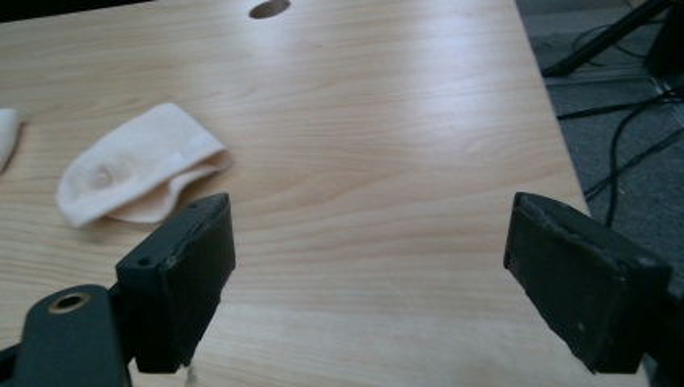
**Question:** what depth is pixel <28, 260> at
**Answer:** Maybe 0.215 m.

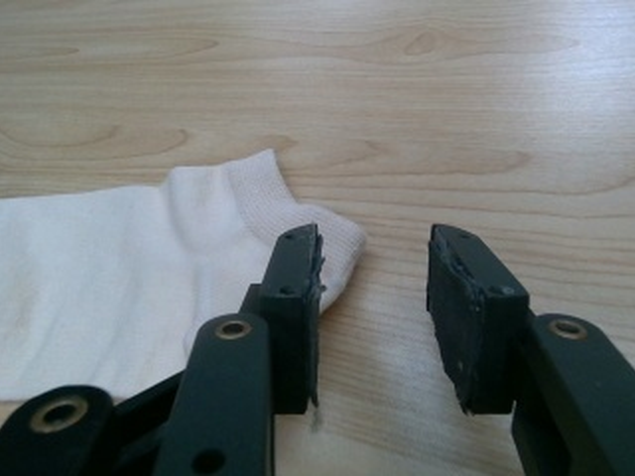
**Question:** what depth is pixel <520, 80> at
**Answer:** Maybe 0.152 m.

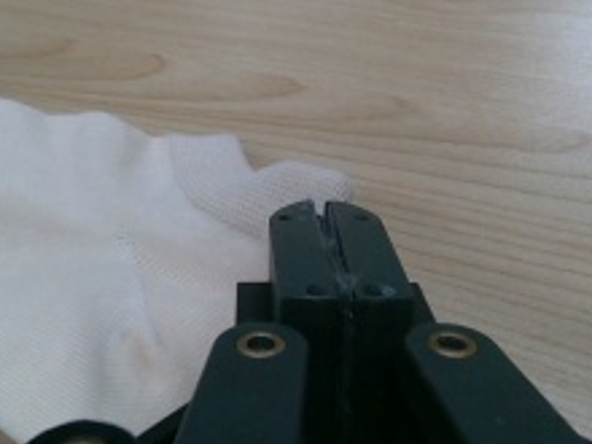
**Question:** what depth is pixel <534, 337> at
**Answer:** Maybe 0.131 m.

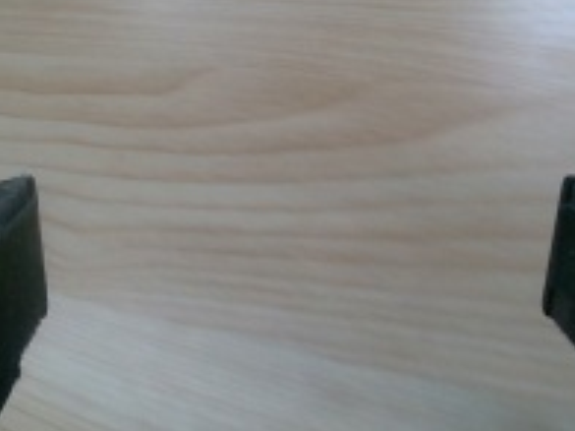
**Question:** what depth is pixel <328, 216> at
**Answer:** Maybe 0.161 m.

